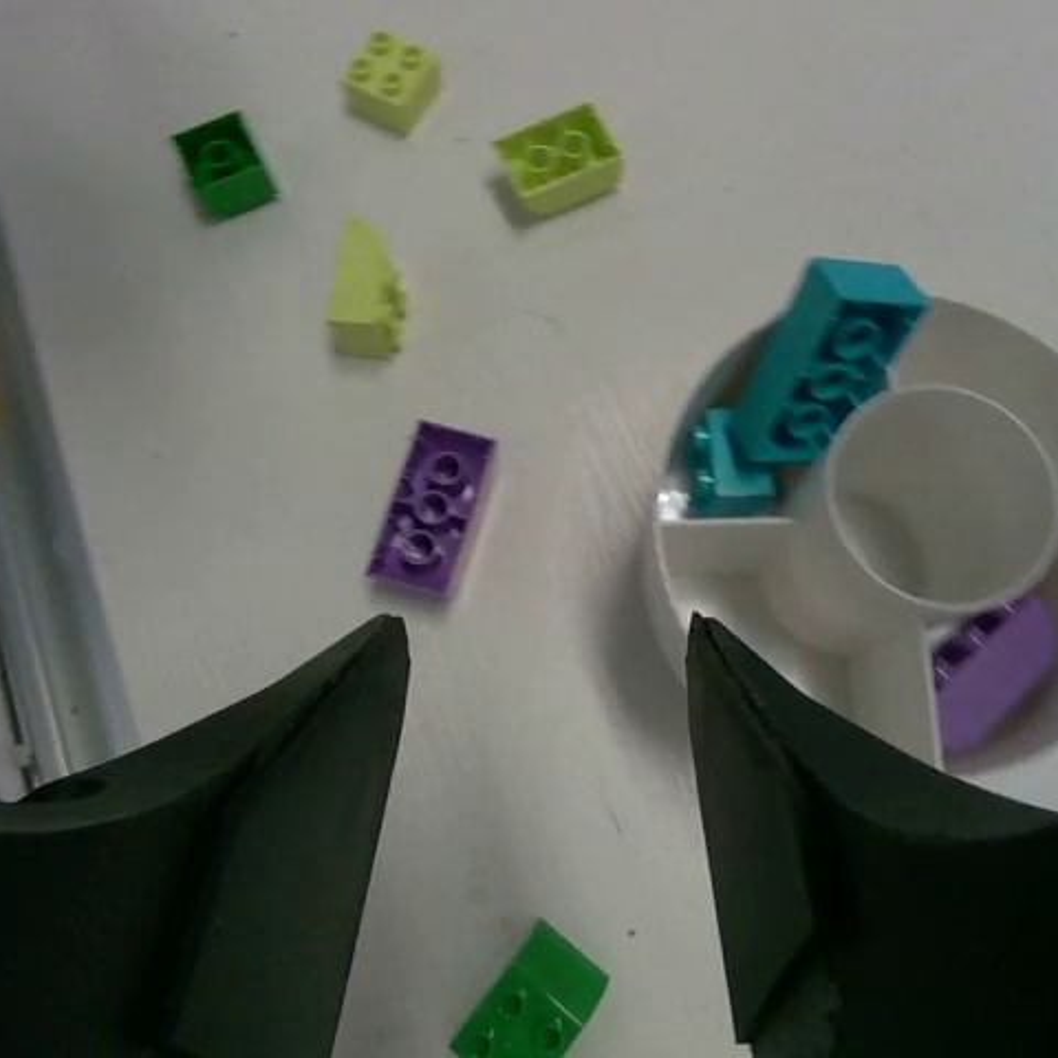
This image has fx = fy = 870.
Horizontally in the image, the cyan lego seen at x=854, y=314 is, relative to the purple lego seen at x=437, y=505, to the right.
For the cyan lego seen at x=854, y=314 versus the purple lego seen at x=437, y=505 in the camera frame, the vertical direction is up.
